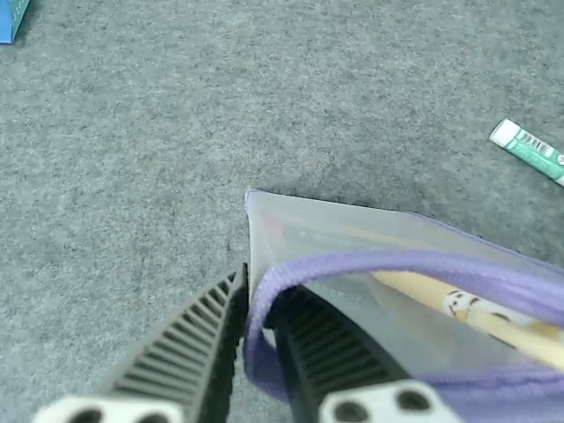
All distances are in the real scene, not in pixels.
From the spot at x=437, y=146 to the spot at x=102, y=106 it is 11.0 inches.
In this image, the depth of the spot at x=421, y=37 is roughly 14.4 inches.
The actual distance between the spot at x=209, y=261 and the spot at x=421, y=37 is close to 10.9 inches.
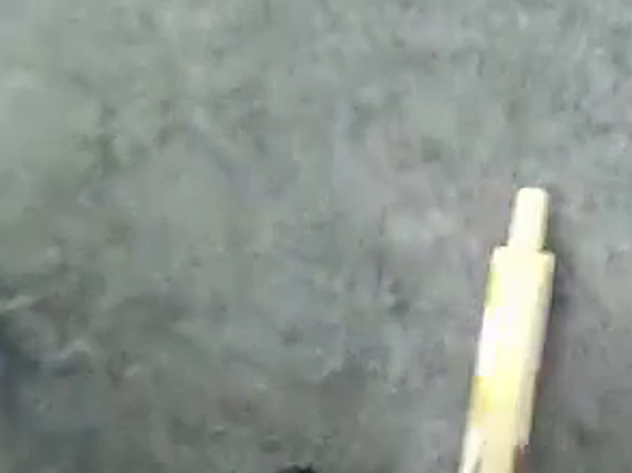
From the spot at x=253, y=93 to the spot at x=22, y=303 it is 2.6 inches.
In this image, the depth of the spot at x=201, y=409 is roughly 7.5 inches.
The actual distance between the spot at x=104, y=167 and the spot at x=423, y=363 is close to 3.3 inches.
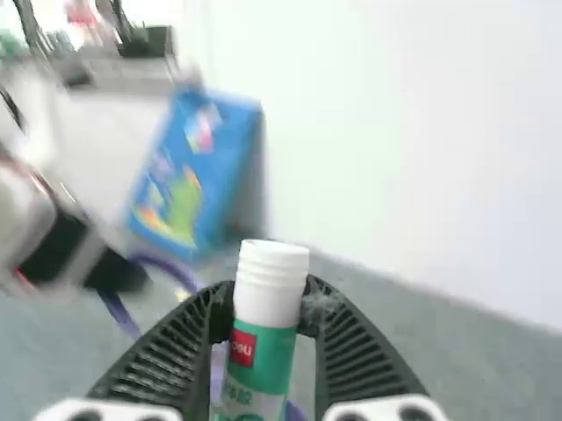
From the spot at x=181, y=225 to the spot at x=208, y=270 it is 3.8 inches.
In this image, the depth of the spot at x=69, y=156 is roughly 40.3 inches.
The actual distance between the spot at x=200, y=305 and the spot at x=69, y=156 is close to 42.3 inches.
